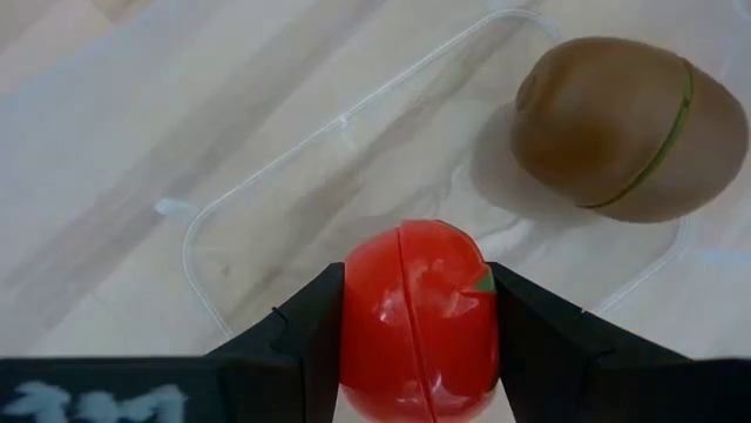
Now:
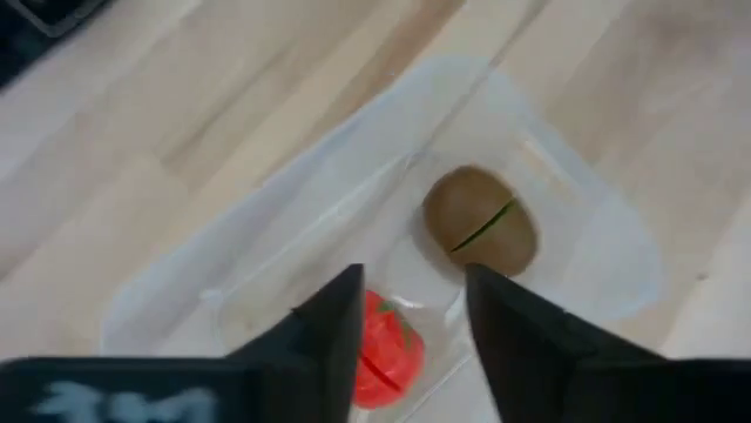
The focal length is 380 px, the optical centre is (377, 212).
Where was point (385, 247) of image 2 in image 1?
[439, 168]
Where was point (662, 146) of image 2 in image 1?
out of view
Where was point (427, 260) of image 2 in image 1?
[501, 194]
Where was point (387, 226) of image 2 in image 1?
[445, 136]
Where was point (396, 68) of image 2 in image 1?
out of view
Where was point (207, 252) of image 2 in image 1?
[169, 149]
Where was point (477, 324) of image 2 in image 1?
on the gripper
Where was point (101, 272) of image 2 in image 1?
[12, 163]
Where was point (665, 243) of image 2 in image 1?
out of view
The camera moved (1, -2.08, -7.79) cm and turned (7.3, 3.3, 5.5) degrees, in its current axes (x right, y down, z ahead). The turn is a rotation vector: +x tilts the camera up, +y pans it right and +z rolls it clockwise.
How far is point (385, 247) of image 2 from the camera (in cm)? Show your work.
Same point in image 1: (439, 168)
Lens distortion: small
Without the rotation = (439, 168) rotated by (-7.3, -3.3, -5.5) degrees = (414, 212)
Parallax in y = 212 - 247 = -35 px
Pixels from centre = 212 - 212 = 0 px
Depth = (focal length × move down - pixels from centre × move ahead) / parallax = (380 × (-2.08) - 0 × (-7.79)) / (-35) = (-790.4 - 0) / (-35) = -790.4 / (-35) = 22.6 cm
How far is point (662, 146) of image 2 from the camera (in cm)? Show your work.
Same point in image 1: out of view, so can't triangulate
Depth by eye ≈ 25.7 cm
